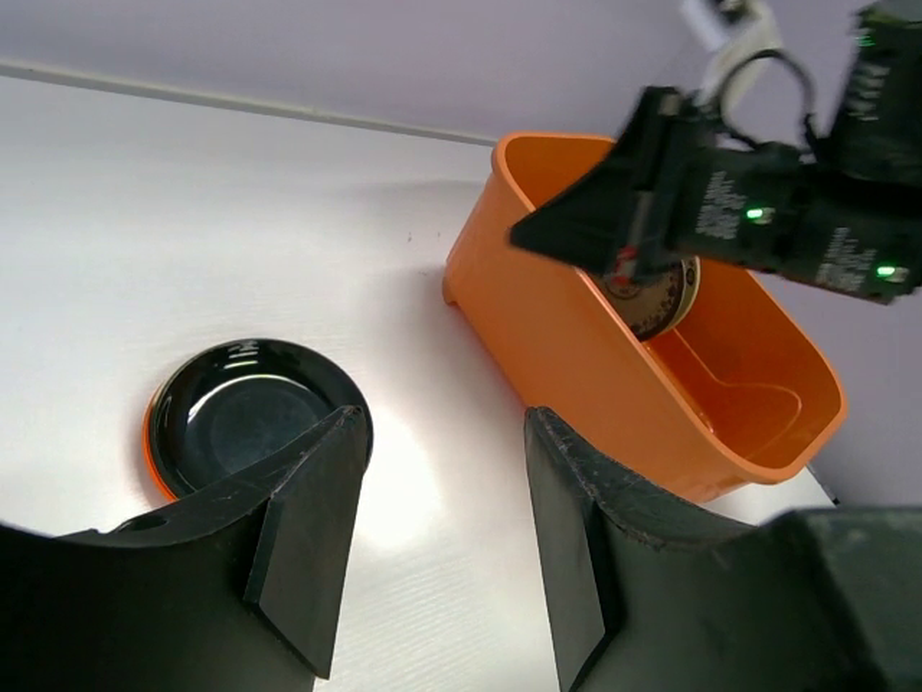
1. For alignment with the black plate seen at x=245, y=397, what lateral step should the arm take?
left 0.155m
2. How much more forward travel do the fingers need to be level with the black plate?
0.154m
